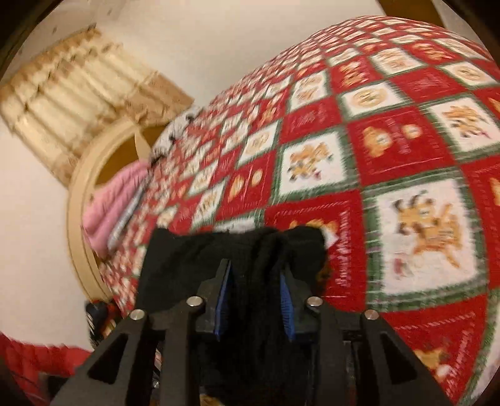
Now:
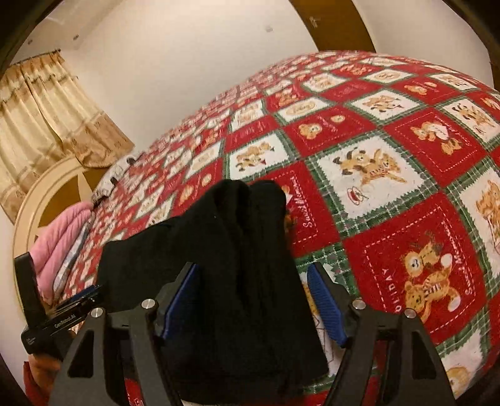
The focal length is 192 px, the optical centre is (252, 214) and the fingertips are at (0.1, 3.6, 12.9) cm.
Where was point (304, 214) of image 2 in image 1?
[342, 268]
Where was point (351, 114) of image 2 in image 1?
[428, 127]
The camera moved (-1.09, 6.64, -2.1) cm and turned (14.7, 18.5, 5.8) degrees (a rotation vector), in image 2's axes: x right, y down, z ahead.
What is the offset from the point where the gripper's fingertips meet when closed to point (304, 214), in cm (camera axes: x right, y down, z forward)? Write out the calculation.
In image 1: (342, 268)
Lens distortion: significant, but it mostly cancels in the depth
Corrected for the turn = (342, 268) rotated by (-14.7, -18.5, -5.8) degrees = (287, 311)
Disparity in y = 311 - 214 = 97 px
Pixels from centre = 311 - 214 = 97 px
Depth = (focal length * move down - pixels from centre * move ahead) / disparity = (192 * 6.64 - 97 * (-2.1)) / 97 = (1274.88 - (-203.7)) / 97 = 1478.58 / 97 = 15.2 cm
Right of the camera ≈ 4.3 cm
Down from the camera ≈ 0.0 cm
From the fingertips = (right, down, depth) - fingertips = (4.3, 0.0, 15.2) - (0.1, 3.6, 12.9) = (4.2, -3.6, 2.3) cm
Between the fingers? no
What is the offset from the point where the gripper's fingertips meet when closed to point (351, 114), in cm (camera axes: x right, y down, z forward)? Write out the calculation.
In image 1: (428, 127)
Lens distortion: too large to triangulate
Depth by eye ≈ 19.5 cm
Right of the camera ≈ 12.6 cm
Down from the camera ≈ -12.8 cm
From the fingertips = (right, down, depth) - fingertips = (12.6, -12.8, 19.5) - (0.1, 3.6, 12.9) = (12.5, -16.4, 6.6) cm
Between the fingers? no
